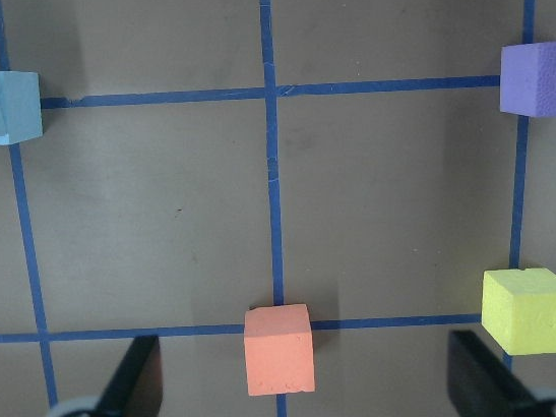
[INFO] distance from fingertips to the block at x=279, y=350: 28 cm
